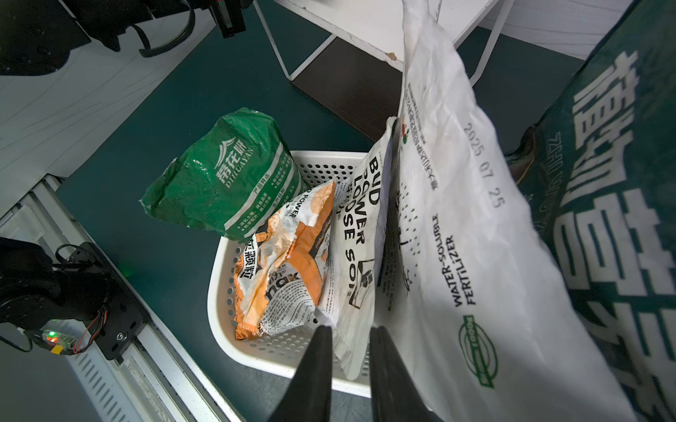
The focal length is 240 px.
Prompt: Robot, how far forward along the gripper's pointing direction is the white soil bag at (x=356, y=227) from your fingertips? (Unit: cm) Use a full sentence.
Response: Along the tool axis, the white soil bag at (x=356, y=227) sits beyond the tool tip by 10.2 cm.

